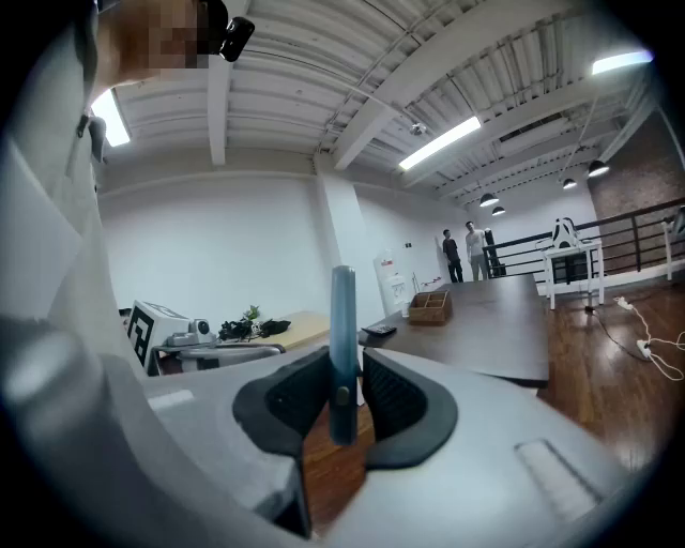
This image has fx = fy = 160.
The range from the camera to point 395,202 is 3.25 m.
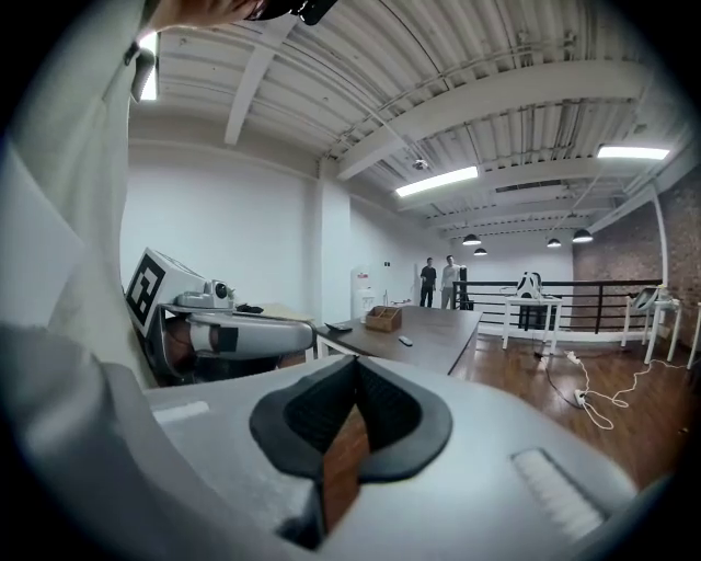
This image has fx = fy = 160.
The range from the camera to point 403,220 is 4.17 m.
